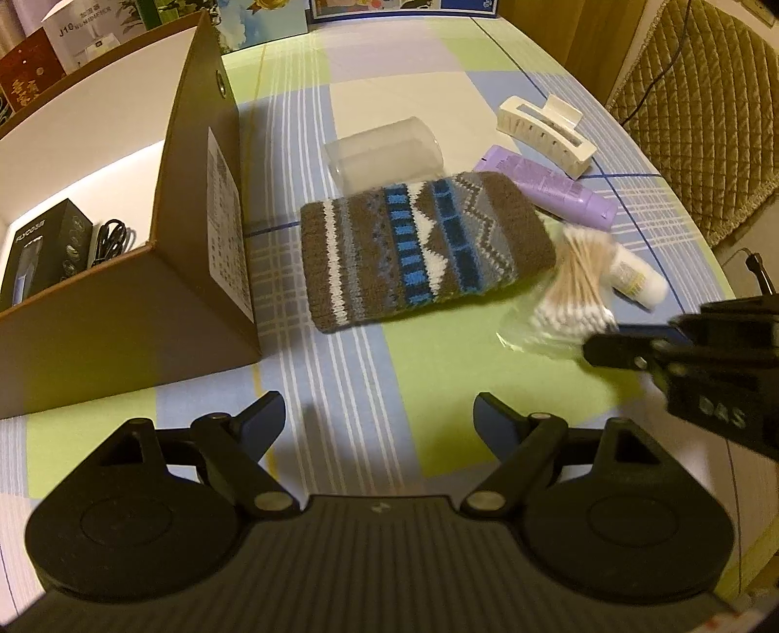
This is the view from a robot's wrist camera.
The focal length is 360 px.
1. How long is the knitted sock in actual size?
5.3 in
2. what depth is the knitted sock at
7.9 in
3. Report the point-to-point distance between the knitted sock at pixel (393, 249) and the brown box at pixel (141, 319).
5.3 in
